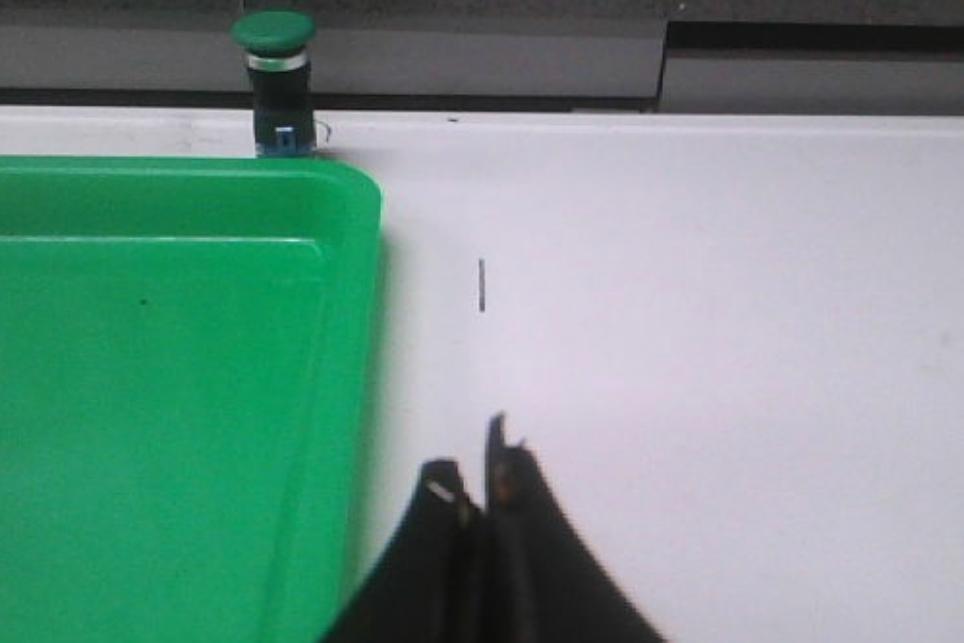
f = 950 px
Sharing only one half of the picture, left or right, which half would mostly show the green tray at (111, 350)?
Left.
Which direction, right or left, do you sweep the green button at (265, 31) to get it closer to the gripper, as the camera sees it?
Right.
